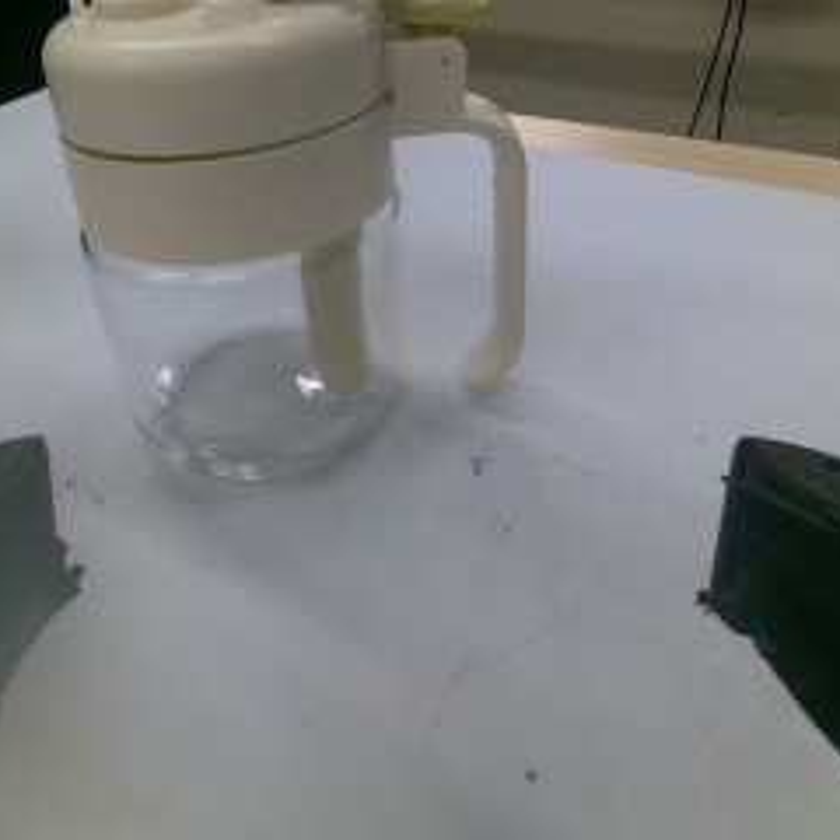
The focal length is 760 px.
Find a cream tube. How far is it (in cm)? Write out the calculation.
Pixel: (337, 316)
Endpoints: (307, 315), (363, 310)
Size in the image = √((363 - 307)² + (315 - 310)²) = 56 px
Physical size ≈ 1.5 cm
Depth = focal length · physical size / size in the image = 760 · 1.5 / 56 = 20.4 cm
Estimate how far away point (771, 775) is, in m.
0.140
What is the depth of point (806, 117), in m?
1.238
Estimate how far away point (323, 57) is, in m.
0.152
